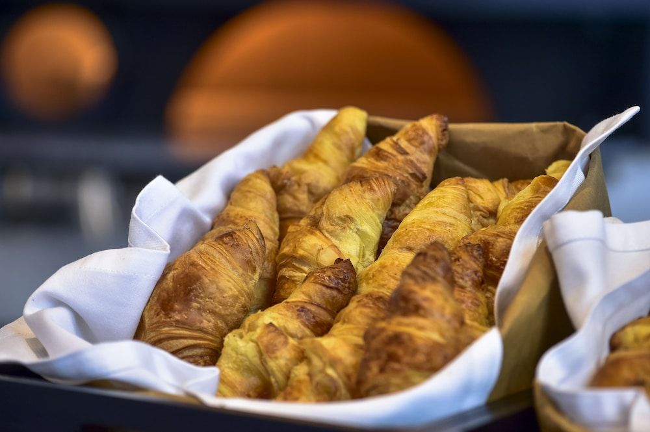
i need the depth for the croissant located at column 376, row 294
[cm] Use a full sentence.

By my estimate, the croissant located at column 376, row 294 is 57.4 cm from the camera.

